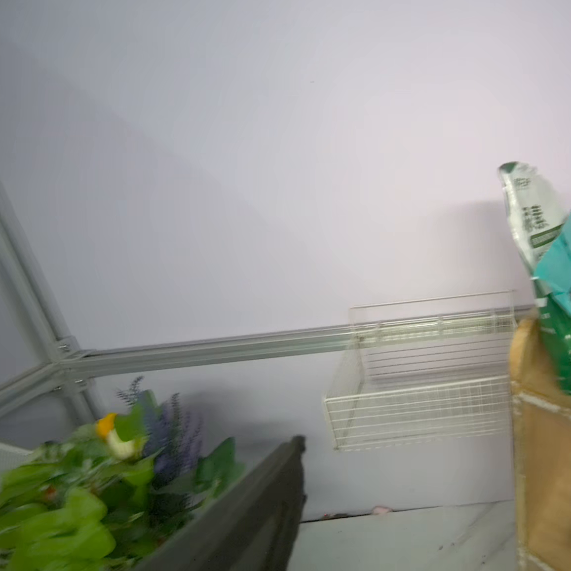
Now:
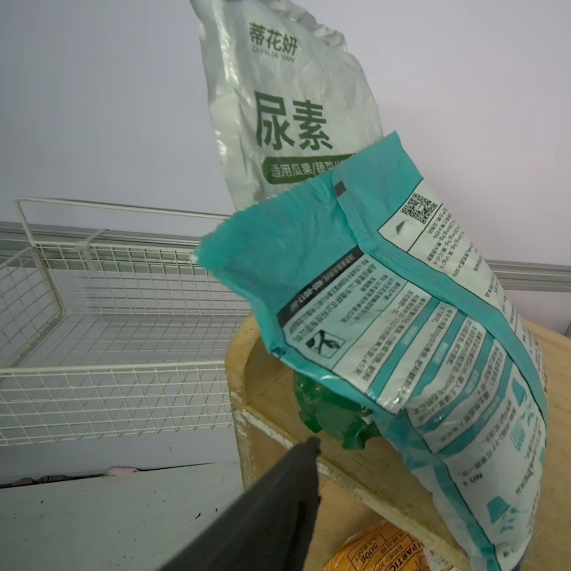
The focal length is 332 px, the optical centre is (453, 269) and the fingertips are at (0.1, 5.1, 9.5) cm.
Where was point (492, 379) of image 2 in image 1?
out of view
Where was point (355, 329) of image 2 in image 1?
out of view
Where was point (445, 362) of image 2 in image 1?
out of view
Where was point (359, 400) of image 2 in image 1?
out of view
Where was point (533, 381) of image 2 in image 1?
out of view
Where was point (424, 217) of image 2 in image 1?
out of view
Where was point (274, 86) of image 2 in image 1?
[524, 202]
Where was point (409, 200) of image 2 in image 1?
out of view
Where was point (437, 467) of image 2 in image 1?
out of view
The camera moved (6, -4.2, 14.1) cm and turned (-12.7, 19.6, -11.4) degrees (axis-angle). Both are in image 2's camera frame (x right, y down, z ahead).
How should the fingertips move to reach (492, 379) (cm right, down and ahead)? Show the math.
Same point in image 1: out of view, so can't triangulate
Estimated depth ≈ 14.4 cm
Right of the camera ≈ 1.7 cm
Down from the camera ≈ 4.5 cm
Offset = (right, down, depth) - fingertips = (1.7, 4.5, 14.4) - (0.1, 5.1, 9.5) = (1.6, -0.6, 4.9) cm
Would closing now pinch that exact spot? no
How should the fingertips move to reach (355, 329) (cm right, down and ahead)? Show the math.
Same point in image 1: out of view, so can't triangulate
Estimated depth ≈ 13.3 cm
Right of the camera = (x - centre x) · depth / focal length = (355 - 453) · 13.3 / 332 = -3.9 cm
Down from the camera = (y - centre y) · depth / focal length = (329 - 269) · 13.3 / 332 = 2.4 cm
Offset = (right, down, depth) - fingertips = (-3.9, 2.4, 13.3) - (0.1, 5.1, 9.5) = (-4.0, -2.7, 3.8) cm
Would closing now pinch that exact spot? no
